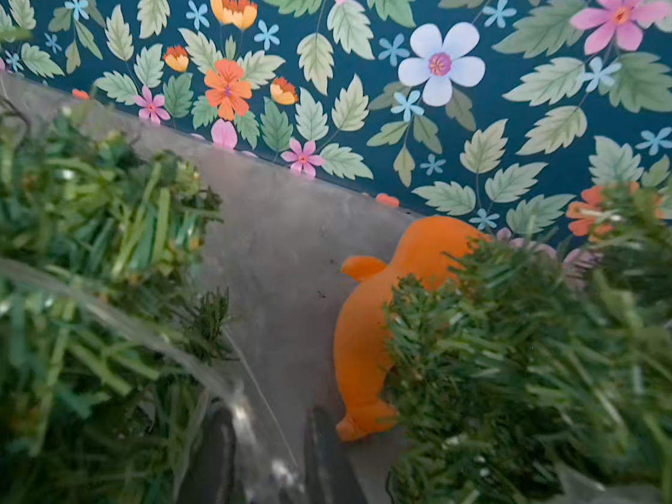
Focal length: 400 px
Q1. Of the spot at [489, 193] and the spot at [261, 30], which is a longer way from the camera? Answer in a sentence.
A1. The spot at [489, 193] lies farther out.

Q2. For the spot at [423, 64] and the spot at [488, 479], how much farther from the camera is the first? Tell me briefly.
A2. 29.1 cm farther.

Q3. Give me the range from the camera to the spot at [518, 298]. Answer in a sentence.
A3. That's 16.9 cm.

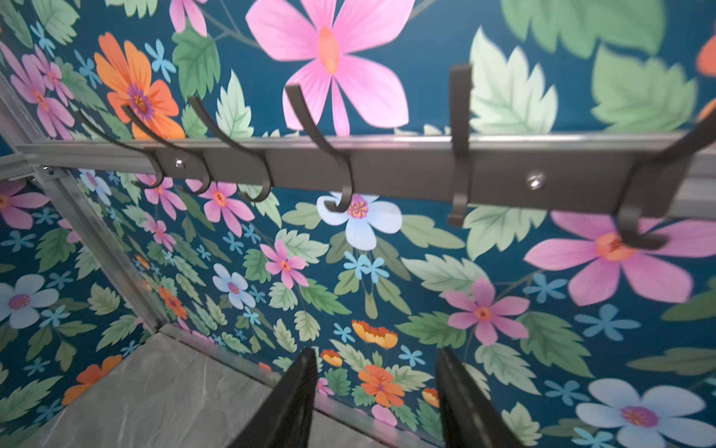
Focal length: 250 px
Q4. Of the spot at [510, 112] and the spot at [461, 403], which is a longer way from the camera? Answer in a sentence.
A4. The spot at [510, 112] lies farther out.

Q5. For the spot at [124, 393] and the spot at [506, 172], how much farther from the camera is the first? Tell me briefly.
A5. 33.9 cm farther.

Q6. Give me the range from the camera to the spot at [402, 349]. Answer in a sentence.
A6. That's 30.5 cm.

